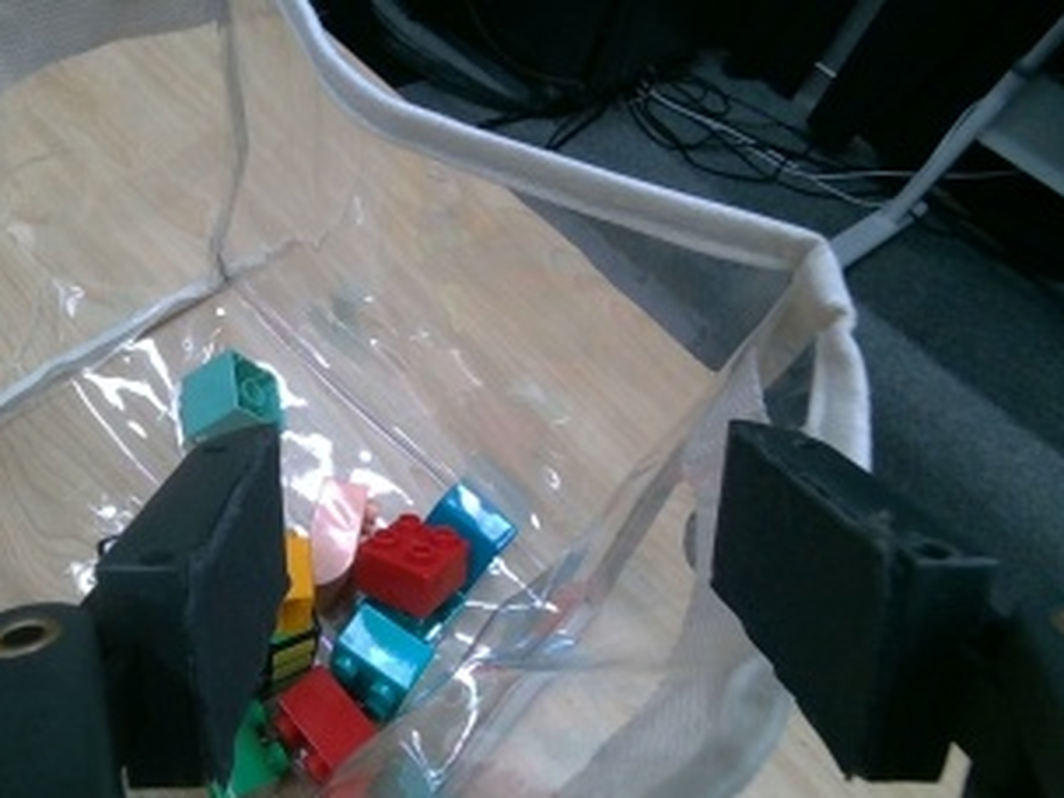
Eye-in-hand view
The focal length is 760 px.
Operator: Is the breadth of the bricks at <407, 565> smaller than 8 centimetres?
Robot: Yes
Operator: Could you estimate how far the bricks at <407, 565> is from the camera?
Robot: It's about 27.7 centimetres away.
